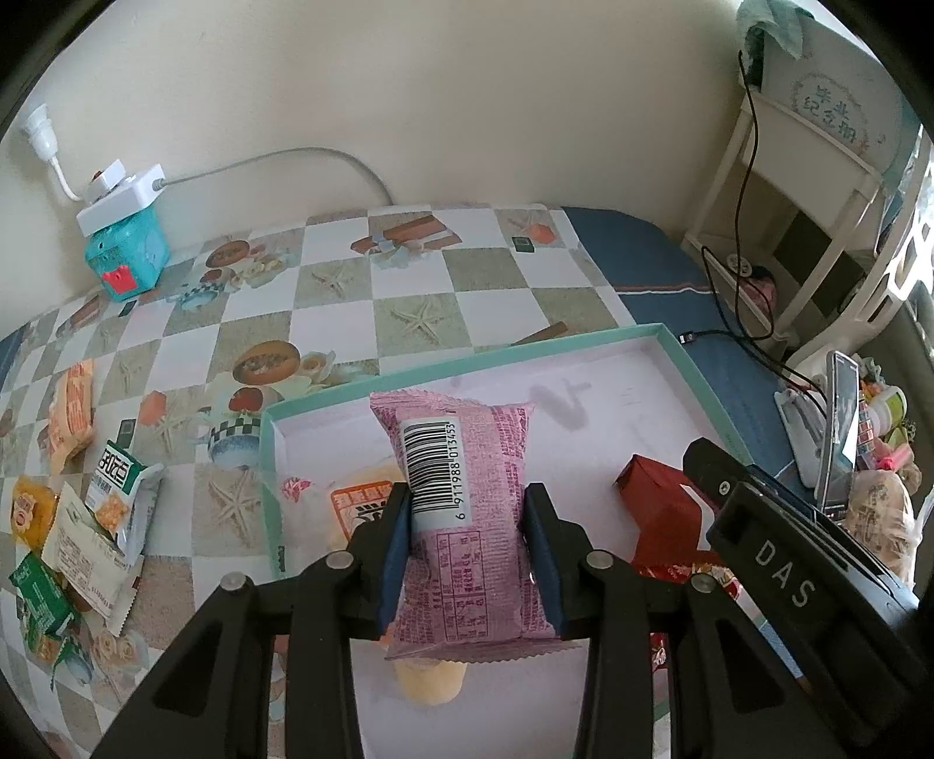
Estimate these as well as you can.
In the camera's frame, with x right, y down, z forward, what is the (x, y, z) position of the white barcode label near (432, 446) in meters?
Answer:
(-0.010, 0.014, 0.113)
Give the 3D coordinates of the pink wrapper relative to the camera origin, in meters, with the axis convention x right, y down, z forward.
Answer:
(0.002, 0.058, 0.091)
